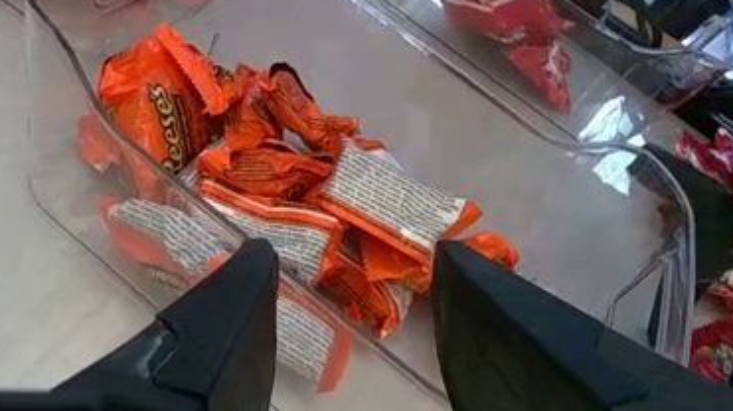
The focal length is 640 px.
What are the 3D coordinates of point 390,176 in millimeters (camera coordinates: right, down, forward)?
(10, -13, 295)

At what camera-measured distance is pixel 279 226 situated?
0.272m

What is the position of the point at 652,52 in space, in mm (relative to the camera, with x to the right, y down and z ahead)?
(196, -107, 467)

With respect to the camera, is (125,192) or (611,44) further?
(611,44)

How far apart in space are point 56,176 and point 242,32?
0.583 ft

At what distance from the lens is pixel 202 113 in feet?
0.951

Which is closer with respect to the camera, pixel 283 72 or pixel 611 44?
pixel 283 72

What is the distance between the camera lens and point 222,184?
0.906 ft

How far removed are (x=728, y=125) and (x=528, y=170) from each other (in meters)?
0.279

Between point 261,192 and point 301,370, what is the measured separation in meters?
0.078

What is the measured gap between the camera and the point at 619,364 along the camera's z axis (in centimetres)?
6.9

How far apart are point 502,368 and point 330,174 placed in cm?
21.7

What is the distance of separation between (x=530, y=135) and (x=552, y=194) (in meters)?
0.055

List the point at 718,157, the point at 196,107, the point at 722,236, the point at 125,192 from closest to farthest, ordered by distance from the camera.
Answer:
the point at 125,192 < the point at 196,107 < the point at 722,236 < the point at 718,157

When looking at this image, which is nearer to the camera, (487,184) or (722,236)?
(722,236)

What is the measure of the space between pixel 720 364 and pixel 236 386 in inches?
16.20

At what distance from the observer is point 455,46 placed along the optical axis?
50.0cm

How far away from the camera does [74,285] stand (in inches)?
9.87

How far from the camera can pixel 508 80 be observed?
49.7cm

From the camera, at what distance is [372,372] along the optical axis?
228mm

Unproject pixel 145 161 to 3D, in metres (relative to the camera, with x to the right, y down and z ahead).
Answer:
(-0.073, -0.014, 0.202)

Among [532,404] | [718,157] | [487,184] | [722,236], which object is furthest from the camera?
[718,157]

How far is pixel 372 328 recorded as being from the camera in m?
0.298
